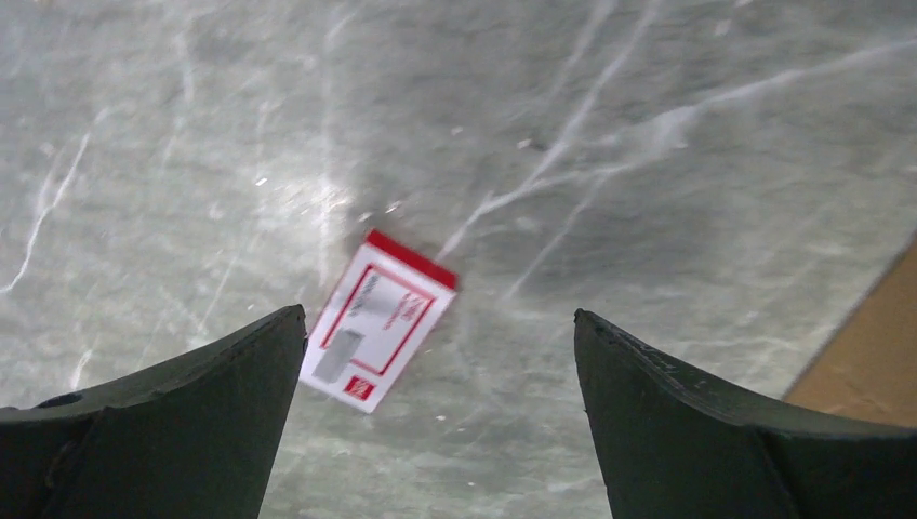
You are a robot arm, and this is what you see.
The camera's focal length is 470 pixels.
Q: To be placed on the small red-and-white box at [393, 294], does the plain brown corrugated cardboard box at [858, 381] have to go down or up in the frame?
A: Up
Q: Pretend the robot grabs the plain brown corrugated cardboard box at [858, 381] and brings it to the small red-and-white box at [393, 294]. Does the gripper carry it left or right in the frame?
A: Left
